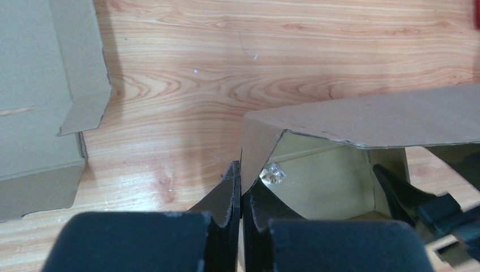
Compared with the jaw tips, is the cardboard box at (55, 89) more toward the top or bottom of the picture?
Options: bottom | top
top
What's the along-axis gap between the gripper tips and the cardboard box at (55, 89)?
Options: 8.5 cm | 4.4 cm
8.5 cm
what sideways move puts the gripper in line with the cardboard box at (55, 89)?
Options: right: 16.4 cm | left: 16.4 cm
left: 16.4 cm
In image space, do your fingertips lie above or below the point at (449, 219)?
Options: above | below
above
